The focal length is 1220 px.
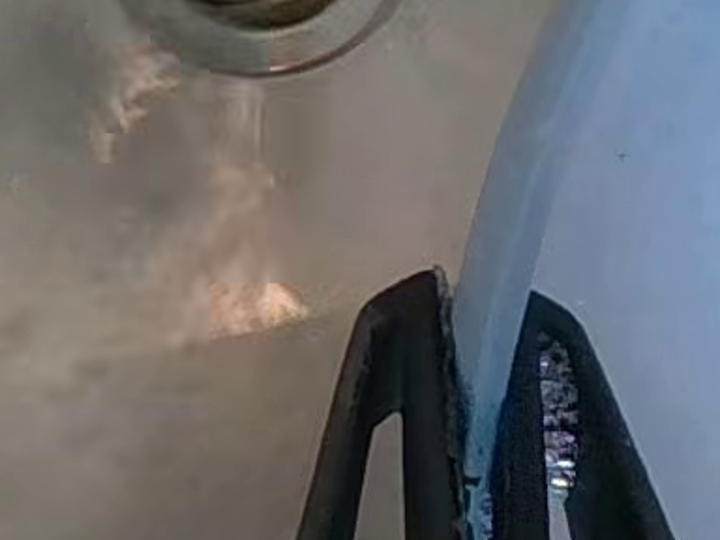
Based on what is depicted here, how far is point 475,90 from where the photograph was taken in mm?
469

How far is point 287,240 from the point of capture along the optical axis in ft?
1.489

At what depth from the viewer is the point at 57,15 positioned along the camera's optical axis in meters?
0.412

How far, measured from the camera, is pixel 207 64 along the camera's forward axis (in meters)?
0.433

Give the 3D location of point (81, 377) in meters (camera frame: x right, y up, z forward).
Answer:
(-0.100, -0.039, 0.434)

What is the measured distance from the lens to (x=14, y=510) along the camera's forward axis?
1.419ft

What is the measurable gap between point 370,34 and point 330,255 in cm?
8.2

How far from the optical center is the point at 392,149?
18.20 inches

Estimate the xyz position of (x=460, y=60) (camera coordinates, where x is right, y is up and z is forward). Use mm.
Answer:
(37, 77, 465)

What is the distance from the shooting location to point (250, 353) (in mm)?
455

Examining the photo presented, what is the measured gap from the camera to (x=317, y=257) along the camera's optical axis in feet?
1.506

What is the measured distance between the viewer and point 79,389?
0.434 m

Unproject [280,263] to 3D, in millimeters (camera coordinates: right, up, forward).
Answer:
(-30, 2, 454)

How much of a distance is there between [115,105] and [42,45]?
0.031 metres
